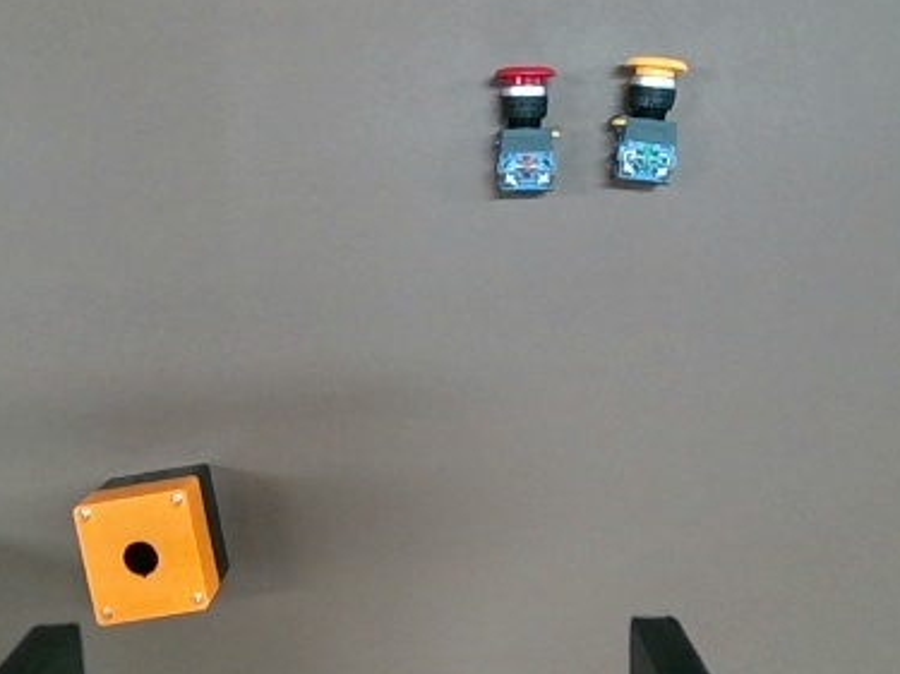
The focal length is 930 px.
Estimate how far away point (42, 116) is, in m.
0.61
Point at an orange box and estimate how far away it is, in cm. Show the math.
Pixel: (150, 528)
Edges: (81, 560), (220, 532)
Size in the image = √((220 − 81)² + (560 − 532)²) = 142 px
True size ≈ 8.6 cm
Distance from the camera = focal length × true size ÷ size in the image = 930 × 8.6 ÷ 142 = 56.3 cm
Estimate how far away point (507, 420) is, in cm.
62.2
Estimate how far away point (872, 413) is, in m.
0.62
